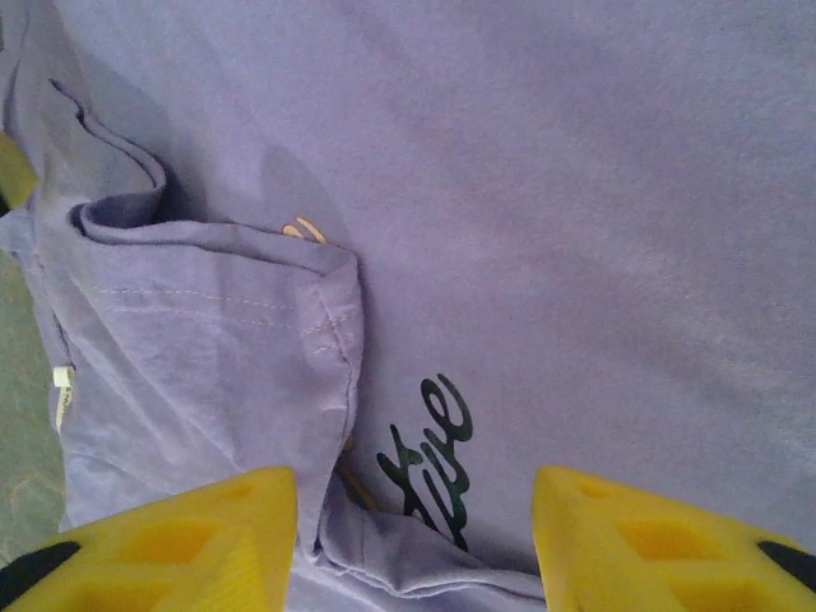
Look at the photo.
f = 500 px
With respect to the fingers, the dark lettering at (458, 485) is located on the right.
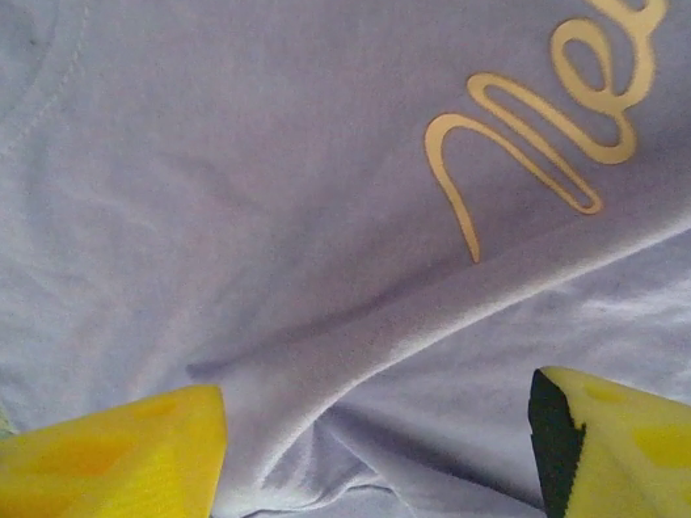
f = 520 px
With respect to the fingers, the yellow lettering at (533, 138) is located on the right.
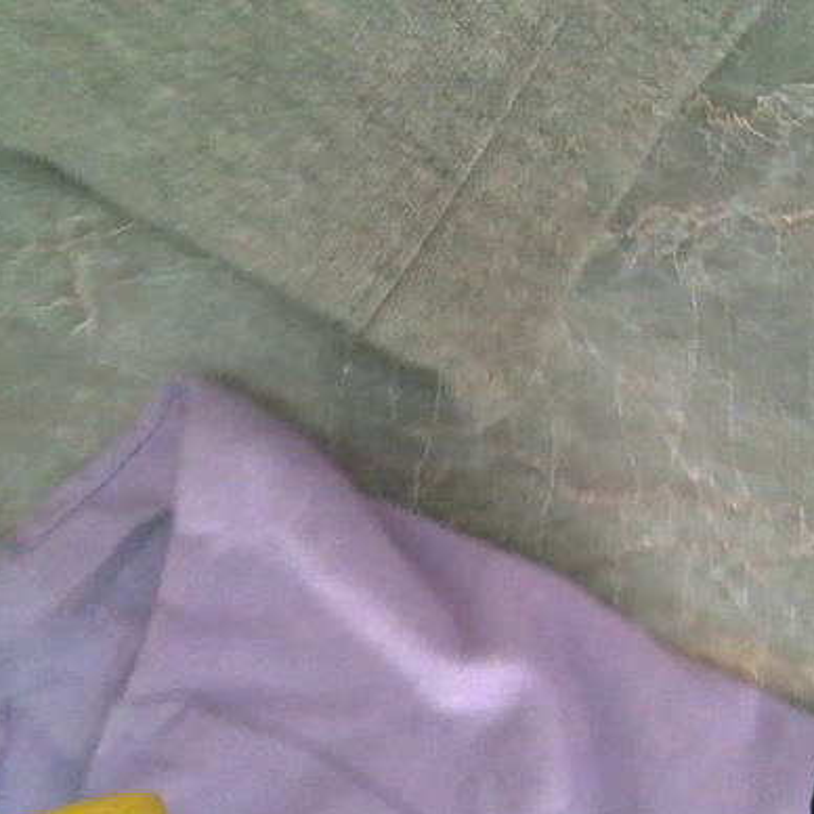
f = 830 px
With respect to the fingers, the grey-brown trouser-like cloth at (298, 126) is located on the left.
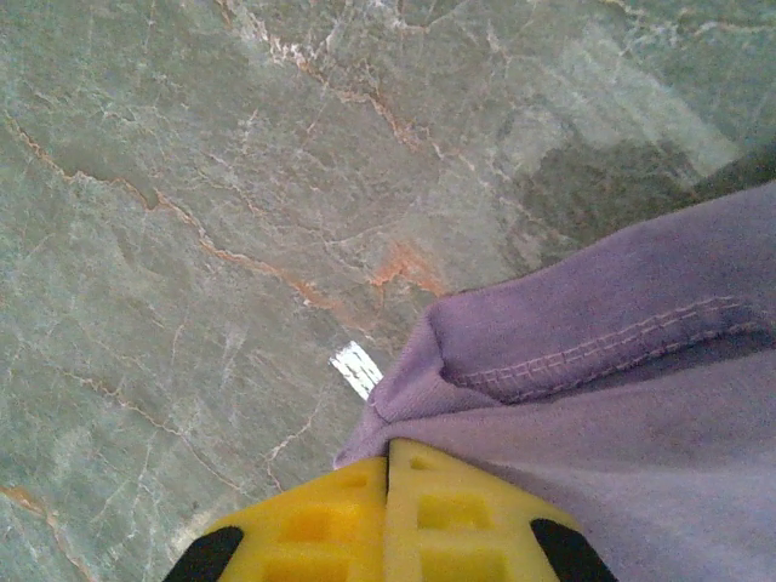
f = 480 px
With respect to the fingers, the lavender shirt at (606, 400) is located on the right.
